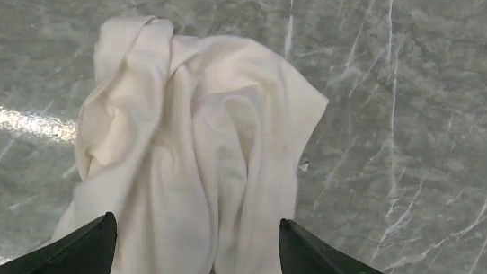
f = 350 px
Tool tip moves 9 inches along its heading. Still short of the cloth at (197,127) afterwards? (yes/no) no
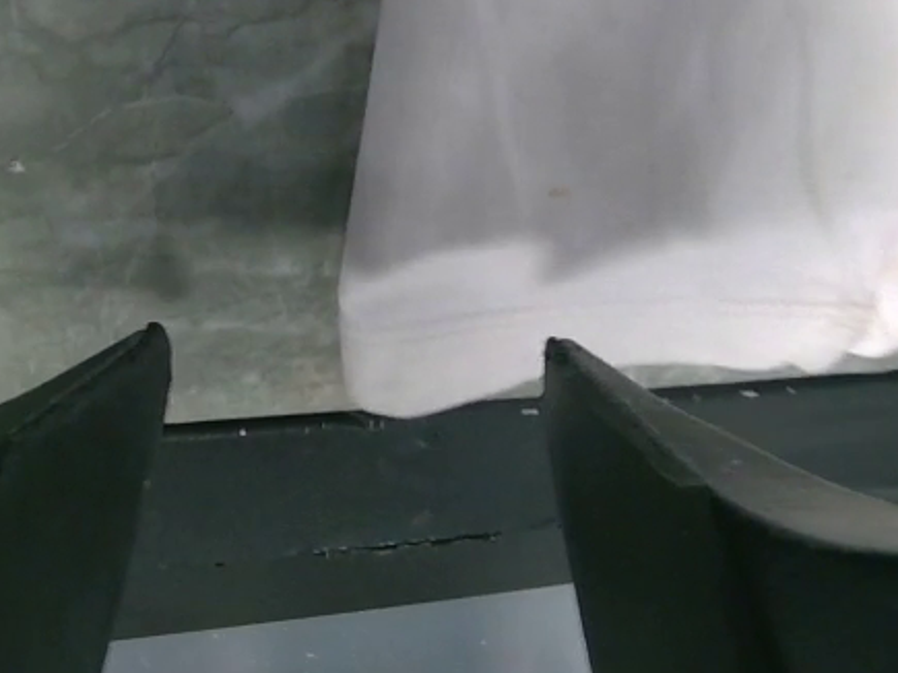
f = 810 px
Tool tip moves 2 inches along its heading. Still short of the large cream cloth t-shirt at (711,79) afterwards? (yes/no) no
